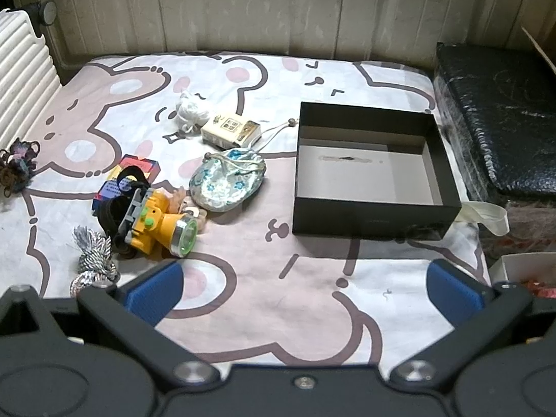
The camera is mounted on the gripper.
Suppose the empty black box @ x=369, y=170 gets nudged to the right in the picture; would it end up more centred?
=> No
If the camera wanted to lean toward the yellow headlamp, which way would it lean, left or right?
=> Left
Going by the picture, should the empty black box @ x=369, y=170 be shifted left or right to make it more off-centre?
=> Right
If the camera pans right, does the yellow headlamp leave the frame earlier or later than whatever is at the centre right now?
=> Earlier
